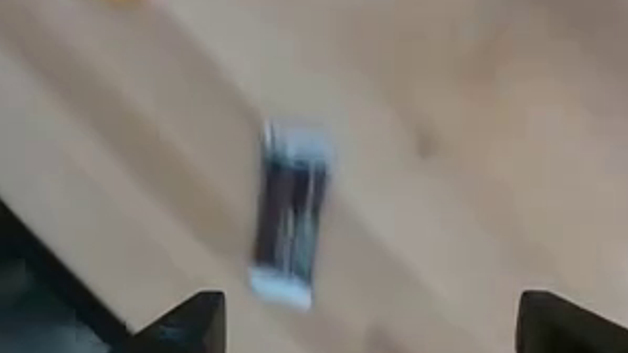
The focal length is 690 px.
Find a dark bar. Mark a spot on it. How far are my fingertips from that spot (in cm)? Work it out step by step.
Where the fingertips would meet: at (392, 329), depth ≈ 10.9 cm
Dark bar: at (290, 217), depth ≈ 30.2 cm
Forward = object depth - fingertip depth = 30.2 - 10.9 = 19.3 cm
Right of the fingertips ≈ -2.6 cm
Down from the fingertips ≈ -1.7 cm
Distance = √(forward² + right² + down²) = √(19.3² + (-2.6)² + (-1.7)²) = 19.5 cm
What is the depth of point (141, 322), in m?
0.353
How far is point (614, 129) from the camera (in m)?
0.253
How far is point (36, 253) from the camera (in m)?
0.352
